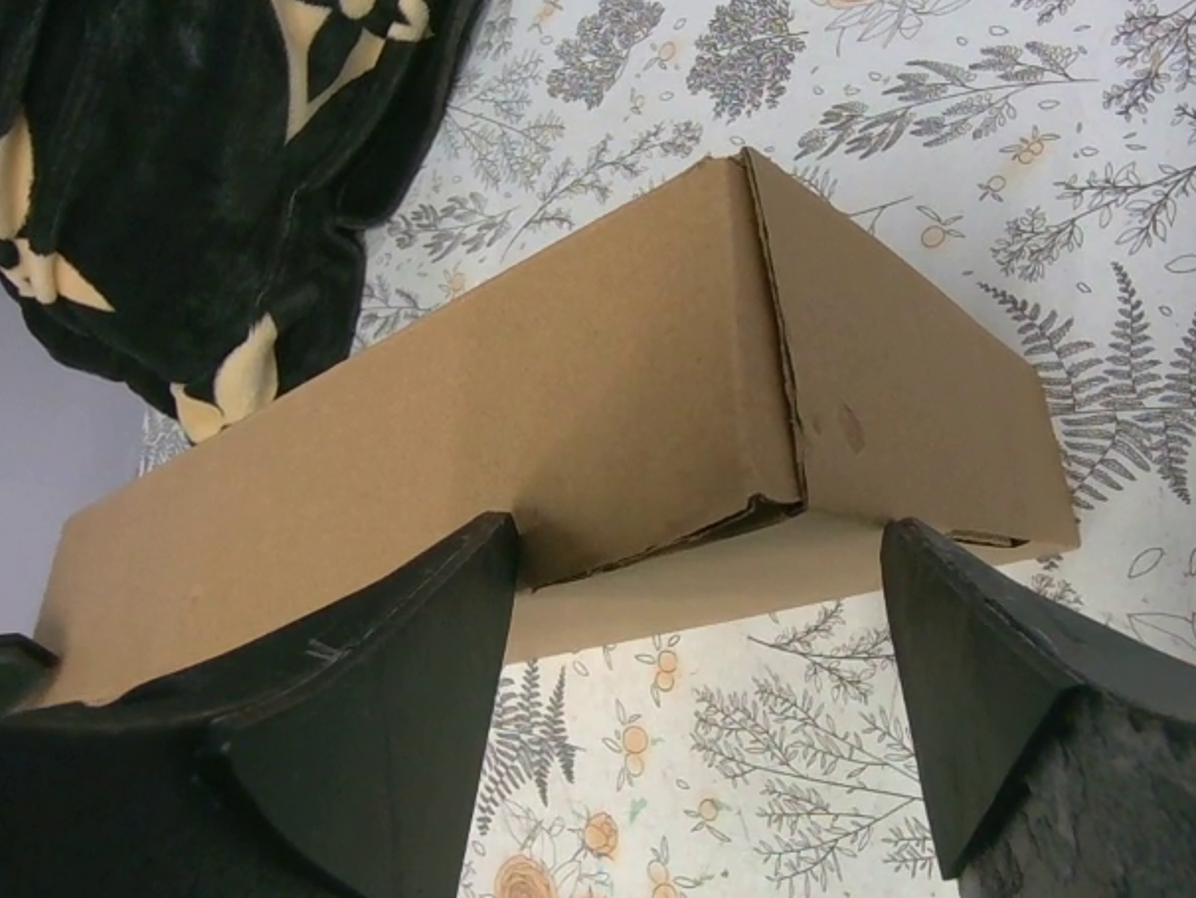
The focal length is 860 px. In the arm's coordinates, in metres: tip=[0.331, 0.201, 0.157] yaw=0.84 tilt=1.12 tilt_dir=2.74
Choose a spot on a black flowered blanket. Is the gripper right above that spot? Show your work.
Black flowered blanket: pixel (153, 111)
Going straight down, the gripper lands at: (701, 538)
Gap right in the image ~ -0.383 m
Gap up in the image ~ 0.226 m
Image right, in the arm's axes = (cos(yaw), sin(yaw)) = (cos(0.84), sin(0.84)) = (0.667, 0.745)
Image up, in the arm's axes = (-sin(yaw), cos(yaw)) = (-0.745, 0.667)
Move = gap right * image right + gap up * image up = -0.383 * (0.667, 0.745) + 0.226 * (-0.745, 0.667) = (-0.424, -0.135) m
Goal = tip + move = (0.331, 0.201) + (-0.424, -0.135) = (-0.093, 0.066) m
Length of the move = sqrt((-0.424)**2 + (-0.135)**2) = 0.445 m
Lined up (within 0.02 m)? 0.445 >= 0.02, so no
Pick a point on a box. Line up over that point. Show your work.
Box: pixel (712, 392)
Going straight down, the gripper lands at: (701, 538)
Gap right in the image ~ 0.016 m
Gap up in the image ~ 0.021 m
Image right, in the arm's axes = (cos(yaw), sin(yaw)) = (cos(0.84), sin(0.84)) = (0.667, 0.745)
Image up, in the arm's axes = (-sin(yaw), cos(yaw)) = (-0.745, 0.667)
Move = gap right * image right + gap up * image up = 0.016 * (0.667, 0.745) + 0.021 * (-0.745, 0.667) = (-0.005, 0.026) m
Goal = tip + move = (0.331, 0.201) + (-0.005, 0.026) = (0.326, 0.227) m
Length of the move = sqrt((-0.005)**2 + 0.026**2) = 0.026 m
Lined up already (within 0.02 m)? 0.026 >= 0.02, so no
